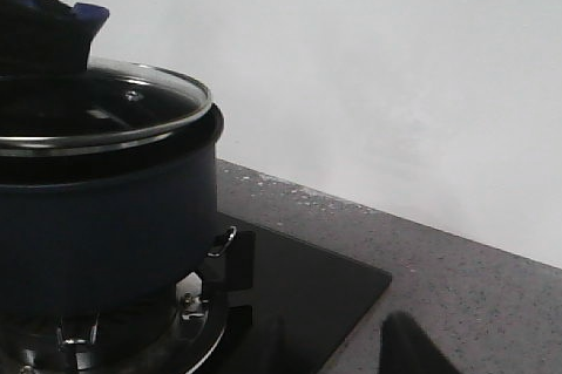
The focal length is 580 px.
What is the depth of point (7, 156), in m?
0.257
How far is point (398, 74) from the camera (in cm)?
51.0
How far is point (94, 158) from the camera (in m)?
0.273
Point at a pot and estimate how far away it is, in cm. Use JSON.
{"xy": [89, 212], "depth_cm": 27.3}
